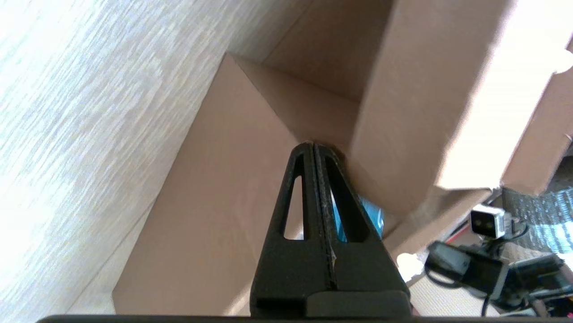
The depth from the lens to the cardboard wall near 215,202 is 186 millimetres.
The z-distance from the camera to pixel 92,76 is 151 millimetres.
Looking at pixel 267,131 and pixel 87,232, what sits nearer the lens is pixel 267,131.
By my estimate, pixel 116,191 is 210 millimetres from the camera.
